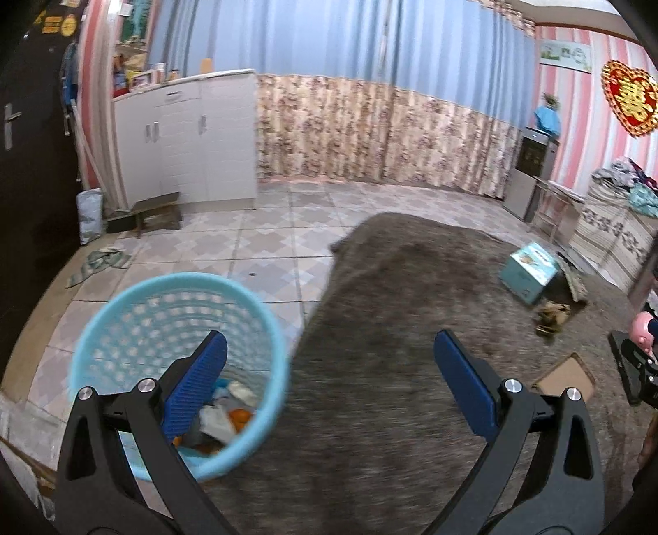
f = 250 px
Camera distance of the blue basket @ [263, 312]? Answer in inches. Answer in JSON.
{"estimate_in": 10.0}
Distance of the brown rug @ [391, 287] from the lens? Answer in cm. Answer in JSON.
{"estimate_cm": 30.1}
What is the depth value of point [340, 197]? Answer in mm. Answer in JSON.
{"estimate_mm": 1924}
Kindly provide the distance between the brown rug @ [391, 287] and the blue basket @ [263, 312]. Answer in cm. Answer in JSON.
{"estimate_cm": 15.1}
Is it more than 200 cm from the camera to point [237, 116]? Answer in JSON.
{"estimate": false}
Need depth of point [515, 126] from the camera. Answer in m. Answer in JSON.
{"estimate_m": 1.951}
